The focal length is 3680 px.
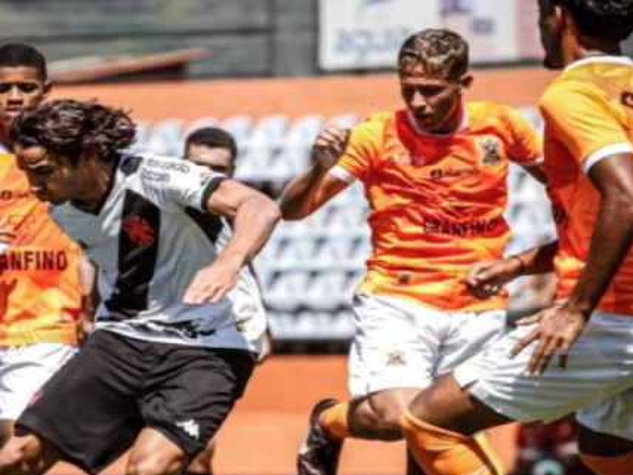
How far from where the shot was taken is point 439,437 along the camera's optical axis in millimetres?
11898

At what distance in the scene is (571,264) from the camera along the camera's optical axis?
11.6 m

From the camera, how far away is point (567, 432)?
1386 inches

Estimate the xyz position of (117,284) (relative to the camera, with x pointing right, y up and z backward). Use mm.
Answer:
(-734, -175, -13555)

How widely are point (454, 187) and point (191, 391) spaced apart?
2.45m

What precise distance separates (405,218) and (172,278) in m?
2.05

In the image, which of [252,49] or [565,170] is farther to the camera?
[252,49]

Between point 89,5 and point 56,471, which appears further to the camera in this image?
point 89,5

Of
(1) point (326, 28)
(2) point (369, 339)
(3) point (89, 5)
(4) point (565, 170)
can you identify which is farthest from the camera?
(3) point (89, 5)

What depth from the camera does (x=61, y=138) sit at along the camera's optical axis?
42.6ft

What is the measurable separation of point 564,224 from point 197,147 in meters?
7.66

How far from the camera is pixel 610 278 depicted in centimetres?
1075

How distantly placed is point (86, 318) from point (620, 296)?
18.7 ft

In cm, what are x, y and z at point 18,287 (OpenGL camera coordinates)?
(-133, -22, -1638)

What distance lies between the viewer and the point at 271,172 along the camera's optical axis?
140 feet

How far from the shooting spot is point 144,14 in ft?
253

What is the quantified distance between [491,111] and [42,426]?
3.26 m

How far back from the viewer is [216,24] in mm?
65654

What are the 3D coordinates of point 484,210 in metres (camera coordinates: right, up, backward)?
(0.70, 0.11, -15.32)

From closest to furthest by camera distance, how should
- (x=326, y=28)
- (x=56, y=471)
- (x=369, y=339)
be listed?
(x=369, y=339) → (x=56, y=471) → (x=326, y=28)

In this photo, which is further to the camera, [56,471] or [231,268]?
[56,471]

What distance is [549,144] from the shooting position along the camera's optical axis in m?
11.7

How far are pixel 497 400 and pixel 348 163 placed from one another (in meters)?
3.78
